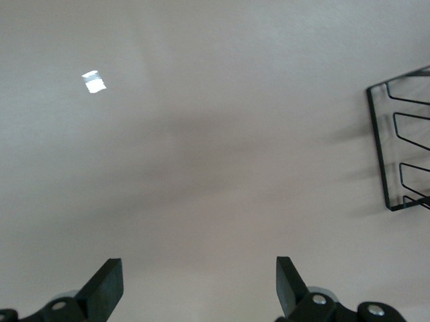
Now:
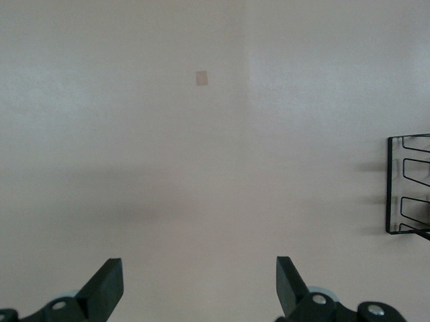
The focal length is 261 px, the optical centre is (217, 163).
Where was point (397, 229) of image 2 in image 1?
[401, 202]
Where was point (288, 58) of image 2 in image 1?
[194, 18]
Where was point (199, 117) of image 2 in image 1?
[111, 130]
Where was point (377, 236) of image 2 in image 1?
[377, 215]
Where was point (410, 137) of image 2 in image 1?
[397, 80]
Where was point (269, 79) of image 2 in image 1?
[178, 57]
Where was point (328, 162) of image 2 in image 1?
[288, 142]
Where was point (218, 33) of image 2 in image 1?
[90, 14]
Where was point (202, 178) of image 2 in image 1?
[141, 199]
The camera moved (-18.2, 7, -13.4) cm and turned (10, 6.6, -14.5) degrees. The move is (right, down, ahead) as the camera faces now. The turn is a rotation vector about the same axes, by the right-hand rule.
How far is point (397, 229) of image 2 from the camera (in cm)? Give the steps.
Match in image 1: (401, 202)
Lens distortion: small
Without the rotation = (401, 202) rotated by (-10, -6.6, 14.5) degrees = (347, 287)
Parallax in y = 287 - 229 = 58 px
Pixels from centre = 287 - 163 = 124 px
Depth = (focal length · move down - pixels from centre · move ahead) / parallax = (261 · 7 - 124 · (-13.4)) / 58 = (1827 - (-1661.6)) / 58 = 3488.6 / 58 = 60.1 cm
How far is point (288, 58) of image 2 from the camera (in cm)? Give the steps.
Match in image 1: (194, 18)
Lens distortion: small
Without the rotation = (194, 18) rotated by (-10, -6.6, 14.5) degrees = (196, 67)
Parallax in x = 196 - 288 = -92 px
Pixels from centre = 196 - 217 = -21 px
Depth = (focal length · move right - pixels from centre · move ahead) / parallax = (261 · (-18.2) - (-21) · (-13.4)) / (-92) = (-4750.2 - 281.4) / (-92) = -5031.6 / (-92) = 54.7 cm
